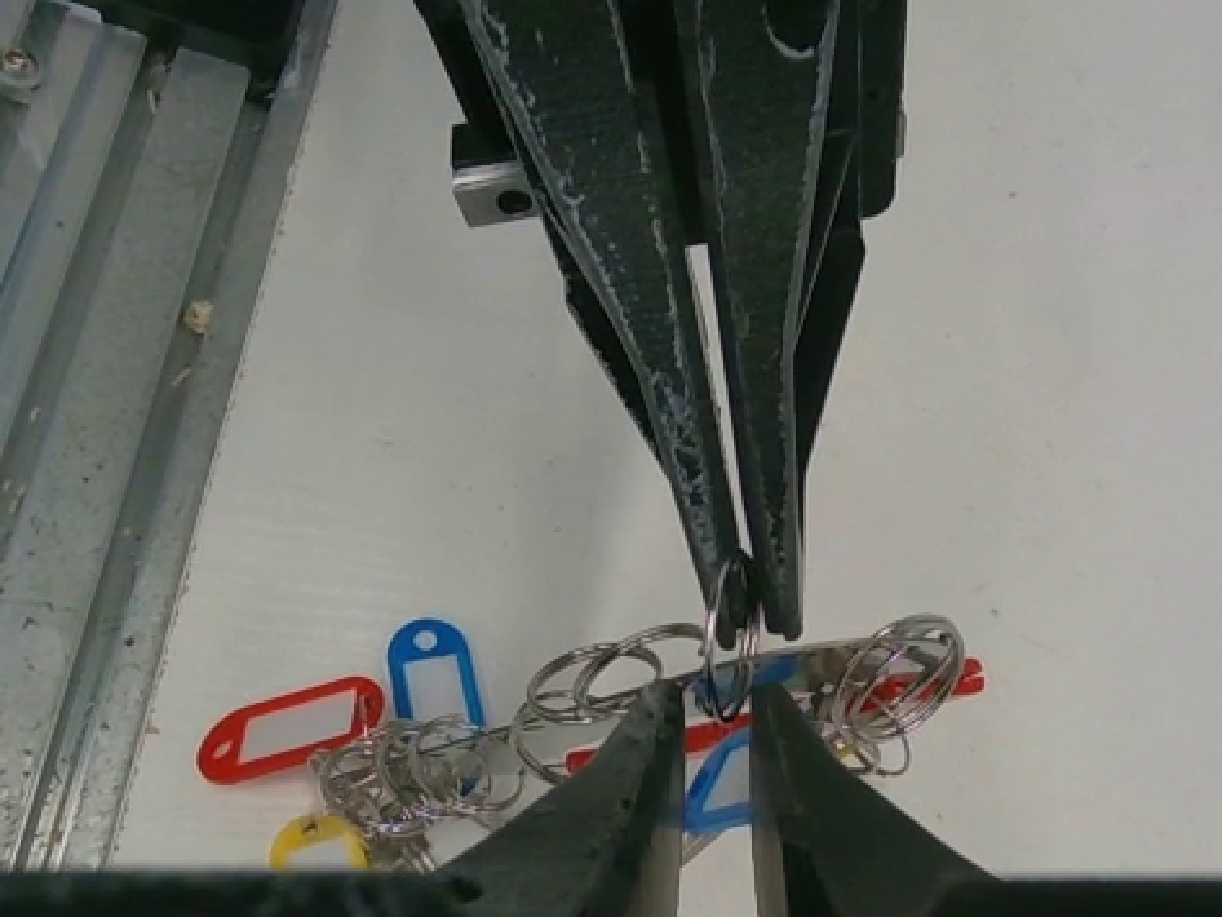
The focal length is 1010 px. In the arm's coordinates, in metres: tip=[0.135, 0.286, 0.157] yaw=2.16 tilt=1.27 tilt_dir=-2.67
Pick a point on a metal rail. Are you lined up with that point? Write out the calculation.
Metal rail: at (52, 347)
Where the gripper would land if lowered straight down: (538, 823)
Error right in the picture ≈ -0.141 m
Error up in the picture ≈ 0.118 m
Picture right, in the arm's axes = (cos(yaw), sin(yaw)) = (cos(2.16), sin(2.16)) = (-0.556, 0.831)
Picture up, in the arm's axes = (-sin(yaw), cos(yaw)) = (-0.831, -0.556)
Move = error right · picture right + error up · picture up = -0.141 · (-0.556, 0.831) + 0.118 · (-0.831, -0.556) = (-0.020, -0.183) m
New position = tip + move = (0.135, 0.286) + (-0.020, -0.183) = (0.115, 0.103) m
Distance to move = √((-0.020)² + (-0.183)²) = 0.184 m
Lined up (within 0.02 m)? 0.184 ≥ 0.02, so no
